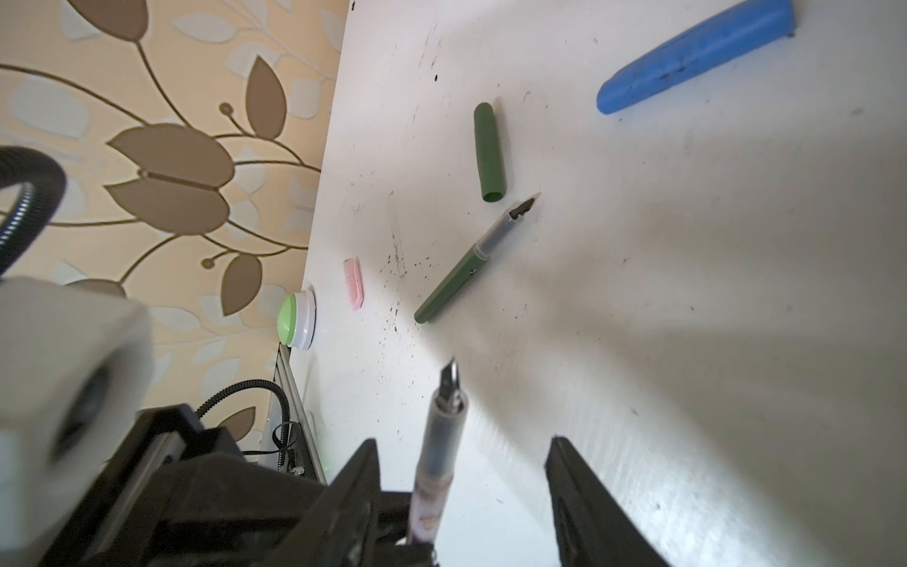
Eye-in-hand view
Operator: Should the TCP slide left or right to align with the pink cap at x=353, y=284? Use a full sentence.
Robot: Relative to my fingers, the pink cap at x=353, y=284 is on my left.
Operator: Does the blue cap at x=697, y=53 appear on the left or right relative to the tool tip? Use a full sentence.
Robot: Relative to the gripper, the blue cap at x=697, y=53 is on the right.
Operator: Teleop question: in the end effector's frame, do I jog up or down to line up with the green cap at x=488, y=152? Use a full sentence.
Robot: In the gripper frame, the vertical direction toward the green cap at x=488, y=152 is up.
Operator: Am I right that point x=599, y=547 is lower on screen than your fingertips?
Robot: Yes.
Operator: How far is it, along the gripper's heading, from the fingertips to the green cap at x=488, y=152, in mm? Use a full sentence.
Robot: In the gripper's forward direction, the gap from the tips to the green cap at x=488, y=152 measures 136 mm.
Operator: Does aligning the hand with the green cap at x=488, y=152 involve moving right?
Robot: yes
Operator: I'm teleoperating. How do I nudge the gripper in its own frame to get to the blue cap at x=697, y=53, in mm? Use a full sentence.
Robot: In the end effector's own frame, reaching the blue cap at x=697, y=53 takes a move of 80 mm to the right, 102 mm up and 65 mm forward.
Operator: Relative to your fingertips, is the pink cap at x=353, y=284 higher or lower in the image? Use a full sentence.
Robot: The pink cap at x=353, y=284 is higher in the image.
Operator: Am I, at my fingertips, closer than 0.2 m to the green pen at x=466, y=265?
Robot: yes
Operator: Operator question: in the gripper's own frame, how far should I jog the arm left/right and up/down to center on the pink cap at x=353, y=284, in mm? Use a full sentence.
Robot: To center the pink cap at x=353, y=284 on the tool axis, the gripper moves 120 mm to the left and 80 mm down.
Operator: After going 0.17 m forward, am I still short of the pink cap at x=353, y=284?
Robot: yes
